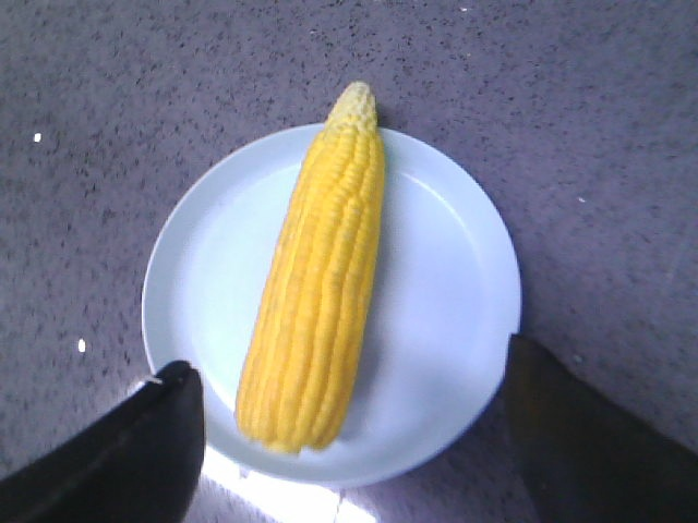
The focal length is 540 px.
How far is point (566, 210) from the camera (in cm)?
27.9
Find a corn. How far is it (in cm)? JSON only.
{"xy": [301, 362], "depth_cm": 22.4}
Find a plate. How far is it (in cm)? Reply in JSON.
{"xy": [444, 315], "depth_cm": 26.7}
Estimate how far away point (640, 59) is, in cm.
29.9
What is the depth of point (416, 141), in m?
0.274
